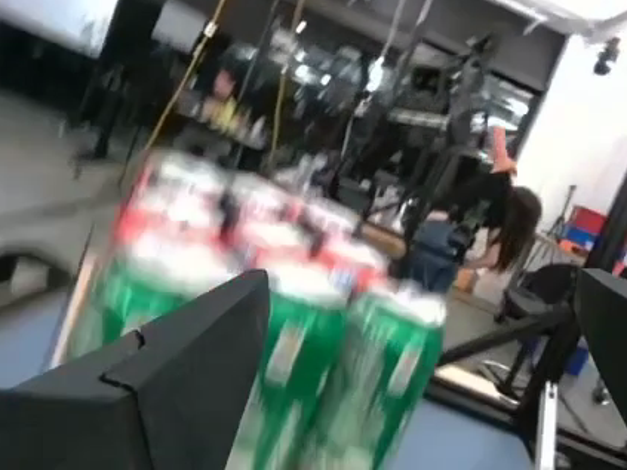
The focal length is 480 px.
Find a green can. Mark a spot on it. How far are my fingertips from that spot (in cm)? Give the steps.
Where the fingertips would meet: at (424, 292), depth ≈ 11.0 cm
Green can: at (393, 344), depth ≈ 26.5 cm
Forward = object depth - fingertip depth = 26.5 - 11.0 = 15.5 cm
Right of the fingertips ≈ -0.3 cm
Down from the fingertips ≈ 5.6 cm
Total distance = √(forward² + right² + down²) = √(15.5² + (-0.3)² + 5.6²) = 16.5 cm
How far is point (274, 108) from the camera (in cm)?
401.0
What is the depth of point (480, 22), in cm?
423.4
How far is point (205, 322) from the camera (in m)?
0.078
